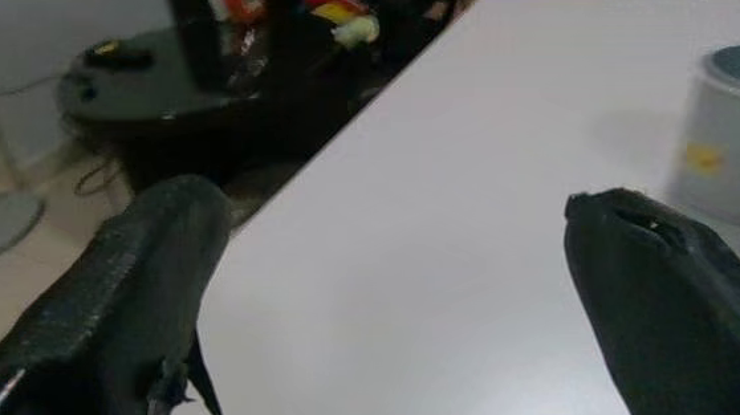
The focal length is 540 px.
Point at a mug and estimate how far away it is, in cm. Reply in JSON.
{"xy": [730, 137], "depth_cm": 29.2}
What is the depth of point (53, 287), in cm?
6.5
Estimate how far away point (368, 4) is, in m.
1.20
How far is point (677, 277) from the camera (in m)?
0.07
